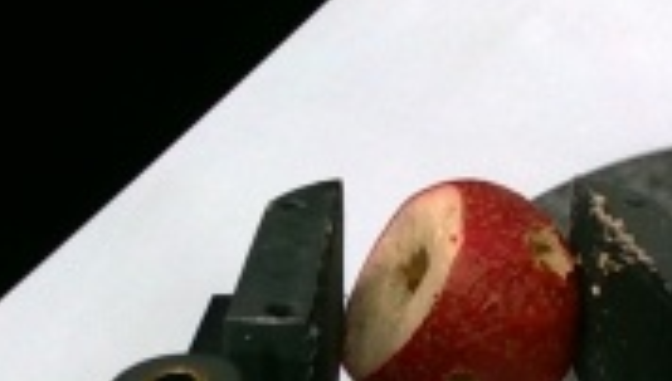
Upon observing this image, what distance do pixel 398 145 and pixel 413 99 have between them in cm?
3.4

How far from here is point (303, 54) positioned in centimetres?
53.5

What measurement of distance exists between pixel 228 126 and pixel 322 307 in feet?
1.469

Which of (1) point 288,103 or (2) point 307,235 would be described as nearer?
(2) point 307,235

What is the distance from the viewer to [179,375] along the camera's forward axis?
0.231 ft

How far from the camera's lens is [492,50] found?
0.416 metres

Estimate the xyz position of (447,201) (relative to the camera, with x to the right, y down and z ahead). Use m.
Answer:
(0.013, 0.001, 0.095)

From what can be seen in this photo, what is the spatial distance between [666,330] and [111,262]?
440mm

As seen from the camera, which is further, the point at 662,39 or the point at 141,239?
the point at 141,239

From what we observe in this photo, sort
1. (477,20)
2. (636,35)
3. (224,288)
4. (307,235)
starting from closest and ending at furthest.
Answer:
(307,235) → (636,35) → (224,288) → (477,20)

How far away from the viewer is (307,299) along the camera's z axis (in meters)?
0.077

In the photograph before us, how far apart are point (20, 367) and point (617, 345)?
1.405ft

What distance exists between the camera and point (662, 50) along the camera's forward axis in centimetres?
34.3

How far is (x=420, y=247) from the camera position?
0.093 metres

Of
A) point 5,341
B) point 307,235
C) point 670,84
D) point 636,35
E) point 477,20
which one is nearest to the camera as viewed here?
point 307,235

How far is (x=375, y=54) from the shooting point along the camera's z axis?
484 millimetres

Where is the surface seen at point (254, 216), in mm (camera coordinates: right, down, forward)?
(-41, 14, 429)

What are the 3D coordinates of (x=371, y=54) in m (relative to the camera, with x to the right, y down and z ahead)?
(0.022, -0.080, 0.486)

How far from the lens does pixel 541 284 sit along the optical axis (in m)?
0.090

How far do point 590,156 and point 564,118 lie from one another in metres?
0.032

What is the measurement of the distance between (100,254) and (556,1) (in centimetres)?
29.7

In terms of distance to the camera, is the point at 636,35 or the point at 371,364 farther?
the point at 636,35

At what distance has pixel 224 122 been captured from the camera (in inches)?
20.76
